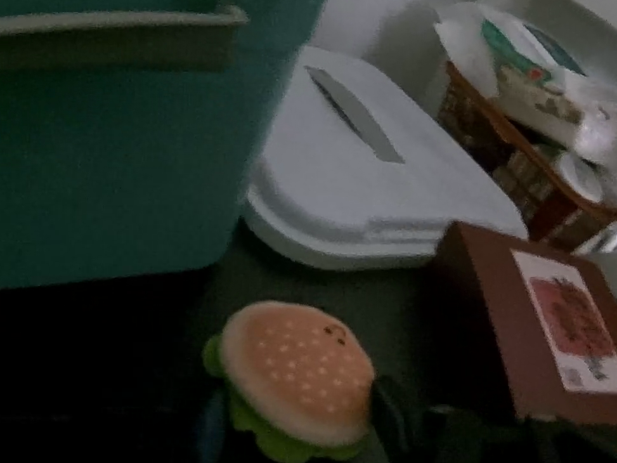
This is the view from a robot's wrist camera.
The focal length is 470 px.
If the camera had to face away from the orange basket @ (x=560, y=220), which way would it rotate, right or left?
left
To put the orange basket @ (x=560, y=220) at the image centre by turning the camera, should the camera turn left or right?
right
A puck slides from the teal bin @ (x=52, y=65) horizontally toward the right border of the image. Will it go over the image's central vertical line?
yes
